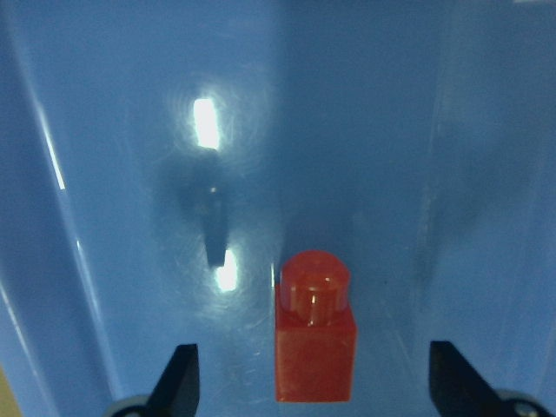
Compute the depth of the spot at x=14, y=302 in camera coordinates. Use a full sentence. The estimated depth of the spot at x=14, y=302 from the camera is 0.148 metres.
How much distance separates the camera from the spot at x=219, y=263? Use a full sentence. From the lens, the spot at x=219, y=263 is about 0.172 metres away.
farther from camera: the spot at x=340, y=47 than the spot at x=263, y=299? No
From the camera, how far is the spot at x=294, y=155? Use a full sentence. From where the picture was taken, the spot at x=294, y=155 is about 0.154 metres away.
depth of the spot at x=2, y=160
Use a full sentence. The spot at x=2, y=160 sits 0.138 metres from the camera.
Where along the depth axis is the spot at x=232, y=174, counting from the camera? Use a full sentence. From where the picture was taken, the spot at x=232, y=174 is about 0.156 metres away.
